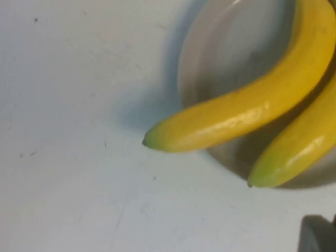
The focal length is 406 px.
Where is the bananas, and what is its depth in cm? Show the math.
Position in the image: (265, 101)
Edge pixels: (184, 151), (335, 18)
Apparent span = √((335 - 184)² + (151 - 18)²) = 201 px
Real span ≈ 14.8 cm
Depth = focal length × real span / apparent span = 406 × 14.8 / 201 = 29.9 cm
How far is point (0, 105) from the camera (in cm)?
37.9
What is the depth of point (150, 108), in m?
0.37
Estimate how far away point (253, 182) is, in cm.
31.5
